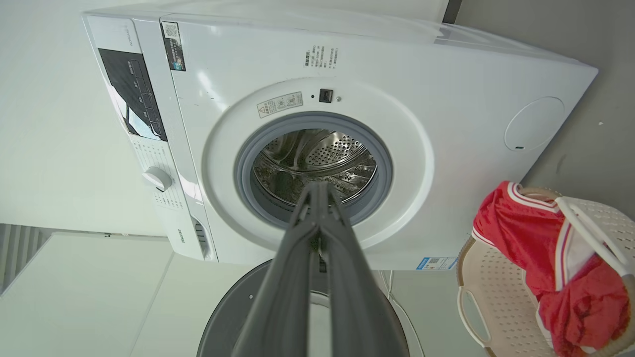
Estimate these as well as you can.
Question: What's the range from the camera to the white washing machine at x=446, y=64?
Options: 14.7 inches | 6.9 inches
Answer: 14.7 inches

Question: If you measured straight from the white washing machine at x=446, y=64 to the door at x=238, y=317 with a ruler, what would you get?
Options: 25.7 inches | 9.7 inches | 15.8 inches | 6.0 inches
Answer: 25.7 inches

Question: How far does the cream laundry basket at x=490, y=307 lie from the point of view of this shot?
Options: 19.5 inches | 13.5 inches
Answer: 19.5 inches

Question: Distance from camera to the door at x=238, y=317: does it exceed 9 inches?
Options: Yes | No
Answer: Yes

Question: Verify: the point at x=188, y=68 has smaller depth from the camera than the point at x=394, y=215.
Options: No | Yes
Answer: Yes

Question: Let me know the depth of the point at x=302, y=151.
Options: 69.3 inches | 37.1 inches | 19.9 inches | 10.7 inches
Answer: 37.1 inches

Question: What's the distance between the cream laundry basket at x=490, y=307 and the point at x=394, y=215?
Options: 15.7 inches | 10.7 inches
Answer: 10.7 inches

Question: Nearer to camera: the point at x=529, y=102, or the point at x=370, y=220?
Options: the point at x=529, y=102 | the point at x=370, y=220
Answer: the point at x=529, y=102

